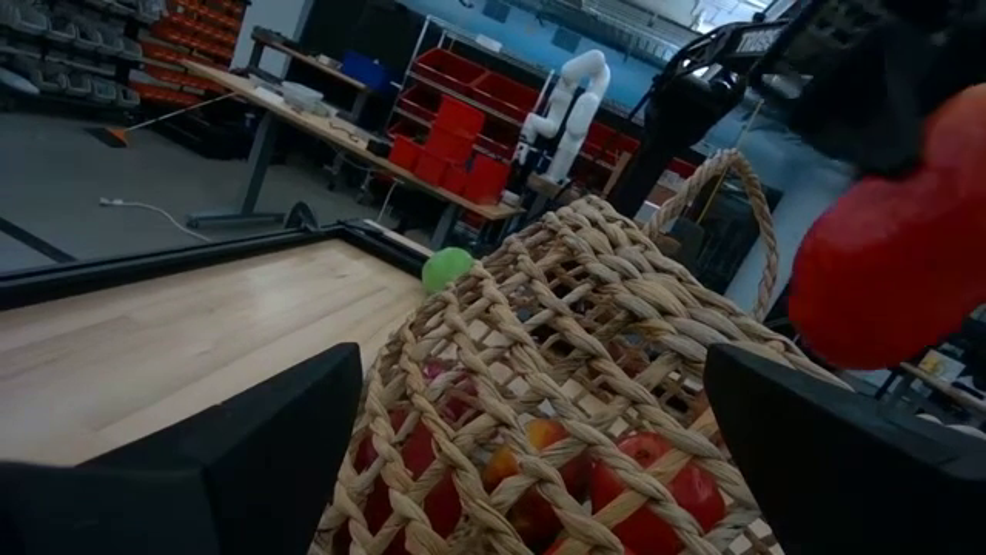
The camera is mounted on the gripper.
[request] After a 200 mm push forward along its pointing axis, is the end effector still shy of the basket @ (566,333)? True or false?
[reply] False
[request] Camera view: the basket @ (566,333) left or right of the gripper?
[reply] Right
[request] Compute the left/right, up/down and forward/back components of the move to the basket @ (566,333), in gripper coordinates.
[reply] Right by 14 mm / down by 23 mm / forward by 66 mm
